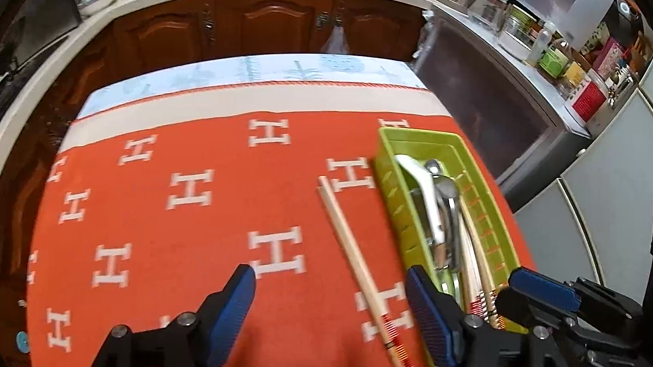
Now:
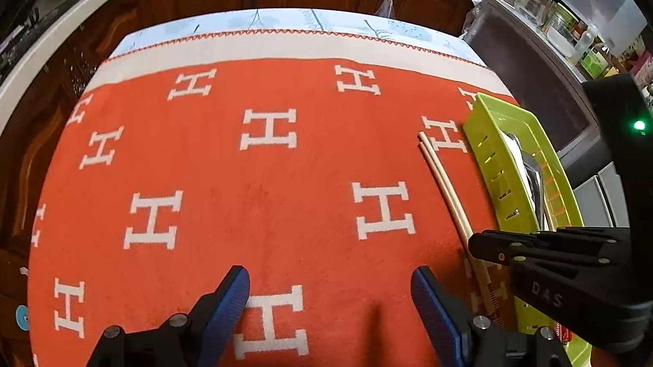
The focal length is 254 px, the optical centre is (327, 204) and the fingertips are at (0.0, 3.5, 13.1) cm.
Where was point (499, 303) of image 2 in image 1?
[398, 332]
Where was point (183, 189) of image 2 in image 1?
[130, 242]
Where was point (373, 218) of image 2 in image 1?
[265, 261]
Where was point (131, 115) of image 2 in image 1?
[94, 178]
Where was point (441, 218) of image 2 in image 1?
[333, 257]
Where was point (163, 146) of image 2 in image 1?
[117, 206]
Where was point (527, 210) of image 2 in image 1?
[419, 244]
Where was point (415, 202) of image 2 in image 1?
[308, 244]
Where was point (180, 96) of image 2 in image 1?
[128, 161]
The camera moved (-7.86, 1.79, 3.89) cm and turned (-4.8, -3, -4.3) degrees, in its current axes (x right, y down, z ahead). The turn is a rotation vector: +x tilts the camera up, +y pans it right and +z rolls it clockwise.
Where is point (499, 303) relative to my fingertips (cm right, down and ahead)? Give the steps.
In image 1: (398, 332)
Lens distortion: too large to triangulate
Depth ≈ 16.8 cm
Right of the camera ≈ 14.7 cm
Down from the camera ≈ 8.5 cm
Offset = (right, down, depth) − fingertips = (14.7, 8.5, 16.8) − (0.0, 3.5, 13.1) = (14.7, 5.0, 3.7) cm
Between the fingers? no
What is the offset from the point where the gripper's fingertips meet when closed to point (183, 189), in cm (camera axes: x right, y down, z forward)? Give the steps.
In image 1: (130, 242)
Lens distortion: too large to triangulate
Depth ≈ 16.8 cm
Right of the camera ≈ -10.8 cm
Down from the camera ≈ -1.1 cm
Offset = (right, down, depth) − fingertips = (-10.8, -1.1, 16.8) − (0.0, 3.5, 13.1) = (-10.8, -4.6, 3.7) cm
Between the fingers? no
